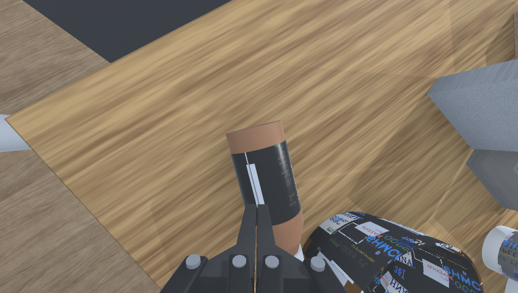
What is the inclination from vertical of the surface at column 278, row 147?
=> ~65 deg
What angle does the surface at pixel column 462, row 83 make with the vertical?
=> ~0 deg
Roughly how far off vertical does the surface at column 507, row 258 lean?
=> ~0 deg
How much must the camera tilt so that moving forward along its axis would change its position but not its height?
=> ~75 deg
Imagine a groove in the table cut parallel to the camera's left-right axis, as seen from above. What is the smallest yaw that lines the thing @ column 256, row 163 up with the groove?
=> ~76 deg
